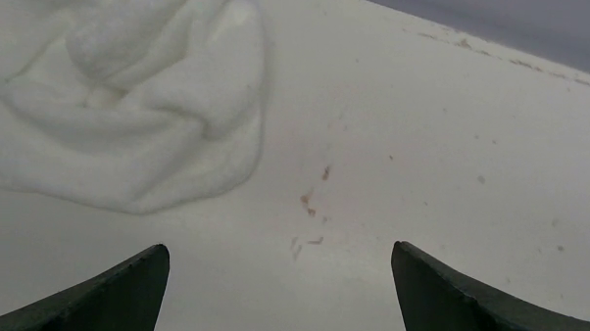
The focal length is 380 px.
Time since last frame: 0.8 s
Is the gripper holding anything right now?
No, the two dark fingers are apart with nothing between them.
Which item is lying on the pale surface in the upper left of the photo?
A white towel
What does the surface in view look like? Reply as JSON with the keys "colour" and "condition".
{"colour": "white", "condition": "marked with small brownish spots and scuffs"}
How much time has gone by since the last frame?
It has been 0.8 seconds since the last frame.
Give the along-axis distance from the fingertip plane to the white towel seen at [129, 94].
about 195 mm
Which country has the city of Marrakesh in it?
Morocco
